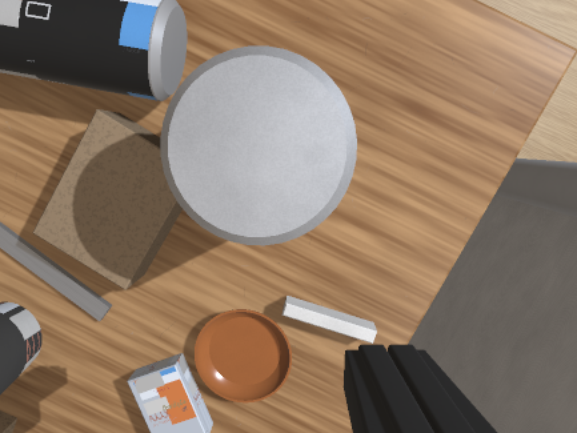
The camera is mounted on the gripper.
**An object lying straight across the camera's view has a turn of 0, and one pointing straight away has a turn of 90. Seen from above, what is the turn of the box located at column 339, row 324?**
17 degrees

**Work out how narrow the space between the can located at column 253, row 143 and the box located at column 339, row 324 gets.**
5.3 cm

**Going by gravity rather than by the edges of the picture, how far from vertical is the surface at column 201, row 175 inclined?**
90 degrees

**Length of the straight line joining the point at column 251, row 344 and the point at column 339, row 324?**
5.8 cm

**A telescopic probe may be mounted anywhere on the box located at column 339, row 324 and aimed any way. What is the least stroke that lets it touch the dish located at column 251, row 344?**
0.8 cm

